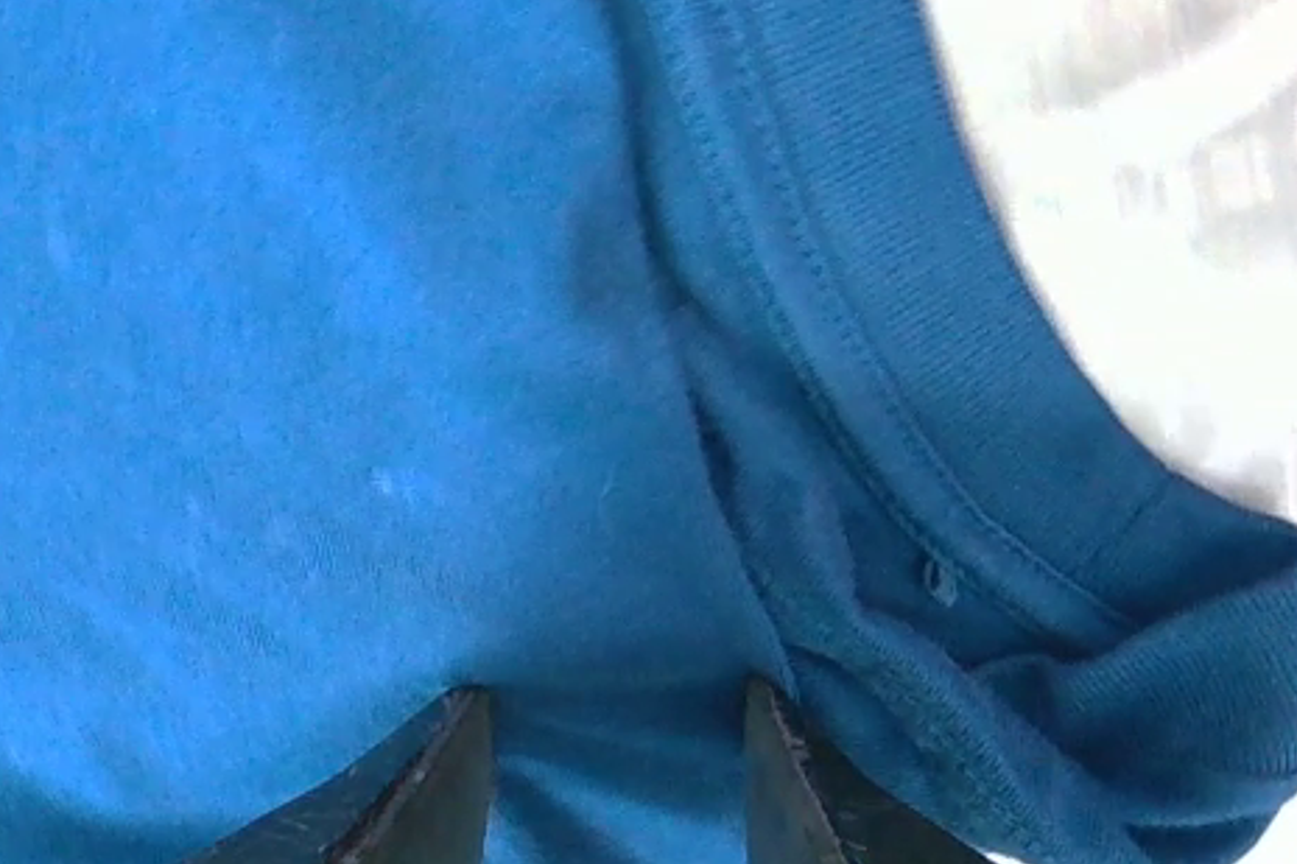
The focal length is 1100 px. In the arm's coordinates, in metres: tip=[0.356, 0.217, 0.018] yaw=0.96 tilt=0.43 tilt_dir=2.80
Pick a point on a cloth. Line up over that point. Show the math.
Cloth: at (283, 325)
Where the gripper would land: (614, 700)
Error right in the picture ≈ -0.040 m
Error up in the picture ≈ 0.050 m
Picture right, in the arm's axes = (cos(yaw), sin(yaw)) = (cos(0.96), sin(0.96)) = (0.574, 0.819)
Picture up, in the arm's axes = (-sin(yaw), cos(yaw)) = (-0.819, 0.574)
Move = error right * picture right + error up * picture up = -0.040 * (0.574, 0.819) + 0.050 * (-0.819, 0.574) = (-0.064, -0.004) m
New position = tip + move = (0.356, 0.217) + (-0.064, -0.004) = (0.292, 0.213) m
Distance to move = sqrt((-0.064)^2 + (-0.004)^2) = 0.064 m
Lined up before the move (within 0.02 m)? 0.064 >= 0.02, so no
